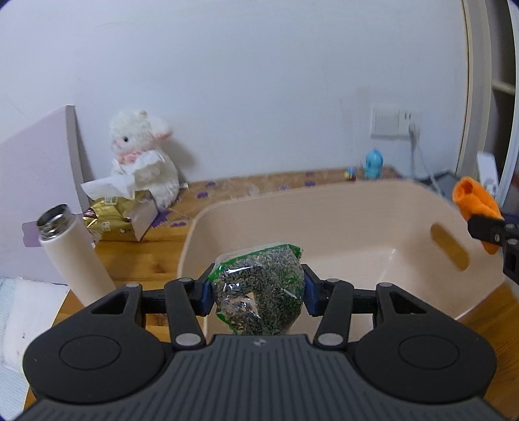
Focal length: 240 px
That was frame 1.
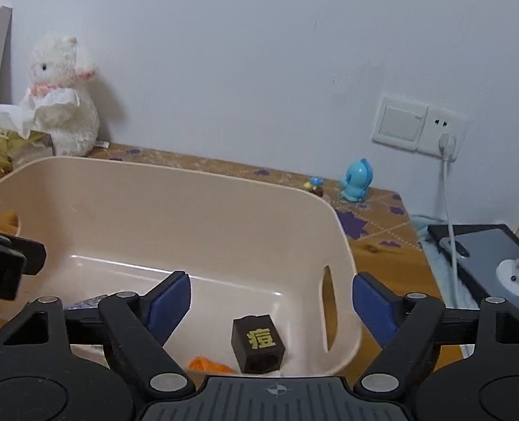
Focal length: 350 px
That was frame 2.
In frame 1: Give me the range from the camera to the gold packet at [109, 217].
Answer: roughly 406 millimetres
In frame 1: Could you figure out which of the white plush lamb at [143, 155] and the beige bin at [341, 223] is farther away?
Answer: the white plush lamb
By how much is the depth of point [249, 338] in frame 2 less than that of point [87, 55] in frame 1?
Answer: 126 millimetres
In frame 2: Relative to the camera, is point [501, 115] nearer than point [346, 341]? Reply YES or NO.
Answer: NO
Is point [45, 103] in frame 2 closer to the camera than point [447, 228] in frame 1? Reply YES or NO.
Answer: NO
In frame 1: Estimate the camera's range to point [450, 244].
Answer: roughly 225 millimetres
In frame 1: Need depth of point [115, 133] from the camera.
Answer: roughly 432 millimetres
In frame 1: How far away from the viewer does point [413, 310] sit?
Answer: roughly 73 millimetres
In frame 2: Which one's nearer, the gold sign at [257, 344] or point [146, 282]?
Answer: the gold sign at [257, 344]
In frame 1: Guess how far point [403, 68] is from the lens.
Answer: roughly 475 millimetres
